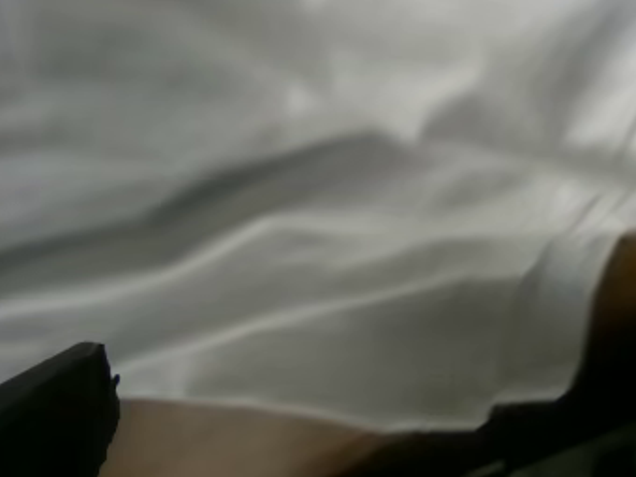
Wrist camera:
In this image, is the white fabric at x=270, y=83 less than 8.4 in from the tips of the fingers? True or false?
true
